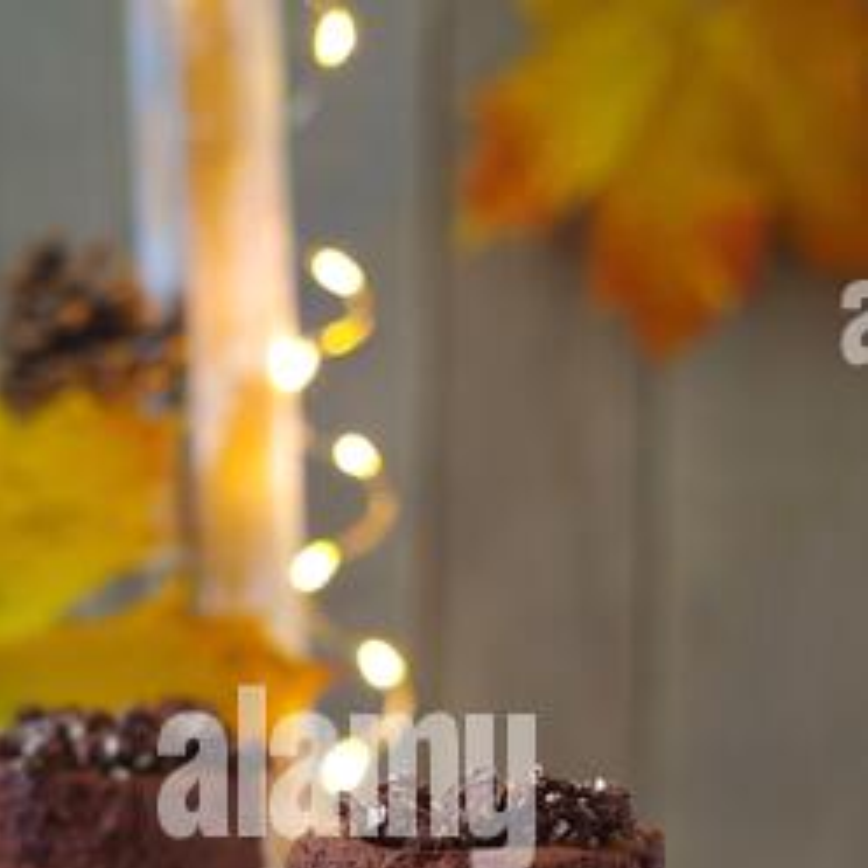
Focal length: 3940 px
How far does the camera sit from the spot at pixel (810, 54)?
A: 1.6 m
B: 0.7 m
A
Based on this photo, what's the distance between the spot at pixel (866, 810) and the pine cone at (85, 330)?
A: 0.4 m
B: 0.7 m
A
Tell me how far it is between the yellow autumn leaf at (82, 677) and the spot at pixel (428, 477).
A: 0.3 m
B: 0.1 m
A
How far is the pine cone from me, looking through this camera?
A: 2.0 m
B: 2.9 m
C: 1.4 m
C
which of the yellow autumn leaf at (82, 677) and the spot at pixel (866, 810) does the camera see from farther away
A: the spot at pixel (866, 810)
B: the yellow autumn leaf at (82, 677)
A
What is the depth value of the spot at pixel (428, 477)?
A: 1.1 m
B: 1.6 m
B
